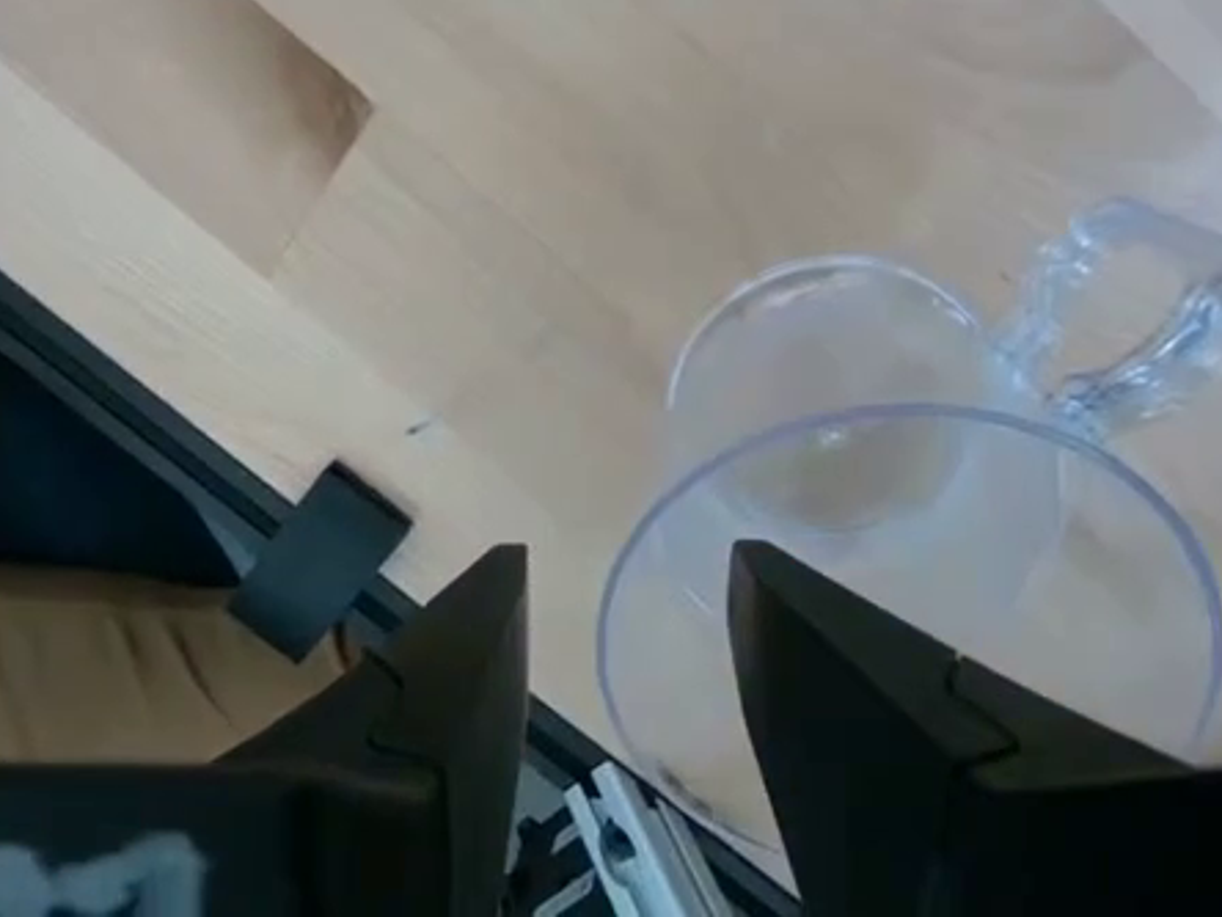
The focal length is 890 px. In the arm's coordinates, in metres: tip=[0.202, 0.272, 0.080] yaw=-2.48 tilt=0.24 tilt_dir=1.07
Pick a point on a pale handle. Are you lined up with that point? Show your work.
Pale handle: pixel (1107, 397)
Where the gripper would land: (686, 338)
Error right in the picture ≈ 0.081 m
Error up in the picture ≈ -0.006 m
Picture right, in the arm's axes = (cos(yaw), sin(yaw)) = (cos(-2.48), sin(-2.48)) = (-0.789, -0.614)
Picture up, in the arm's axes = (-sin(yaw), cos(yaw)) = (0.614, -0.789)
Move = error right · picture right + error up · picture up = 0.081 · (-0.789, -0.614) + (-0.006) · (0.614, -0.789) = (-0.068, -0.045) m
New position = tip + move = (0.202, 0.272) + (-0.068, -0.045) = (0.134, 0.227) m
Distance to move = √((-0.068)² + (-0.045)²) = 0.082 m
Lined up (within 0.02 m)? 0.082 ≥ 0.02, so no
